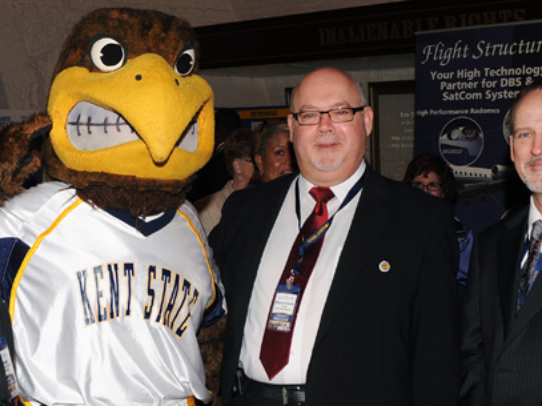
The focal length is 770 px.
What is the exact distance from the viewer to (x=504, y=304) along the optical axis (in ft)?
7.61

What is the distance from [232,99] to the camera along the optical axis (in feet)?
32.9

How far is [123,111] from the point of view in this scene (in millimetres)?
2191

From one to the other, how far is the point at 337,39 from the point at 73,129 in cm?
604

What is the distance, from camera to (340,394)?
2301 mm

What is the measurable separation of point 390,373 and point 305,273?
0.39 m

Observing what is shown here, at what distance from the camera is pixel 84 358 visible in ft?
7.08

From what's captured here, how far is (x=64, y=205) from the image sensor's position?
89.0 inches

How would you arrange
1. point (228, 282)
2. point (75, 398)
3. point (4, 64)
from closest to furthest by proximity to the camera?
point (75, 398) → point (228, 282) → point (4, 64)

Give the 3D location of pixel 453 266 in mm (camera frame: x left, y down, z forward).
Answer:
(-565, 198, 2434)

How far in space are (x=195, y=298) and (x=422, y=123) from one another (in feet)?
11.7

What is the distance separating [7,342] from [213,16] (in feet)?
26.6

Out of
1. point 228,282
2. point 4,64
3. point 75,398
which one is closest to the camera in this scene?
point 75,398

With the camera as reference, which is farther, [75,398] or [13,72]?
[13,72]

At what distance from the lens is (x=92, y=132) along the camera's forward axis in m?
2.24

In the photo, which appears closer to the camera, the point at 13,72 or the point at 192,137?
the point at 192,137

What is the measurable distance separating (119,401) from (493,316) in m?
1.13

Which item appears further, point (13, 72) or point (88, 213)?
point (13, 72)

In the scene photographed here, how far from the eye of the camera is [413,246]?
2.39 meters

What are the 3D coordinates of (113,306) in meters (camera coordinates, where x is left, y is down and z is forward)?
(0.45, 0.30, 2.18)

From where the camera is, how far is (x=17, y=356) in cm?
216

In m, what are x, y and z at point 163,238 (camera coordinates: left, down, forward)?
(0.33, 0.11, 2.35)

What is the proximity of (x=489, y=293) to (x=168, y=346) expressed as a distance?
98 centimetres
